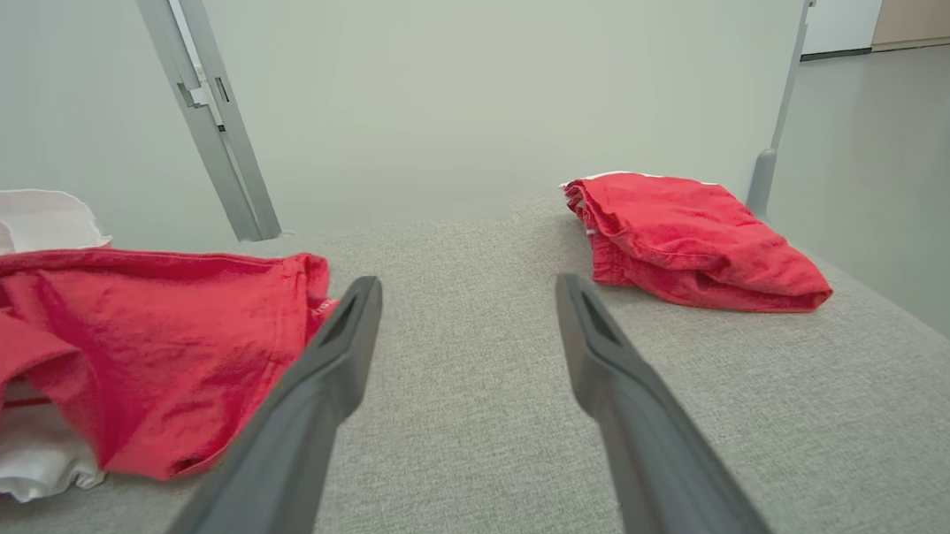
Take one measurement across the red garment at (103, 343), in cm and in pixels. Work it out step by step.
Actual size ≈ 11.3 cm
Opposite edges: (89, 249), (123, 472)
Size in the image = sqrt((123 - 89)^2 + (472 - 249)^2) = 226 px
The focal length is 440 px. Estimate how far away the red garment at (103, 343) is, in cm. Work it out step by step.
Distance from the camera = focal length * actual size / size in the image = 440 * 11.3 / 226 = 22.0 cm
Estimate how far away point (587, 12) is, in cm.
67.9
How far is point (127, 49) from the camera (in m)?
0.599
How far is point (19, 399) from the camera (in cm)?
20.9
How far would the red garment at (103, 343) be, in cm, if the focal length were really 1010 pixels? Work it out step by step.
Distance from the camera = focal length * actual size / size in the image = 1010 * 11.3 / 226 = 50.5 cm
